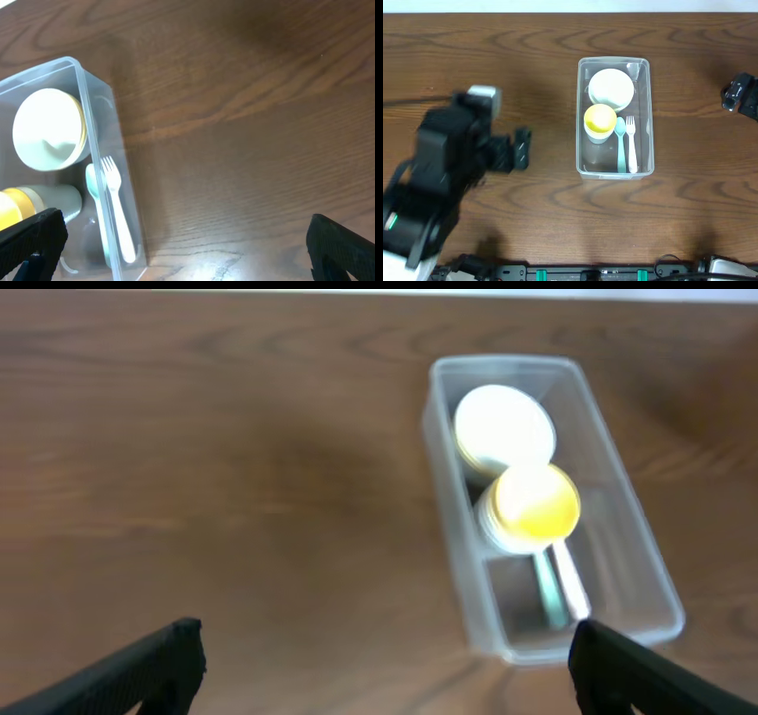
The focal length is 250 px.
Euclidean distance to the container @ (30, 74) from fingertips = 13.3 inches.
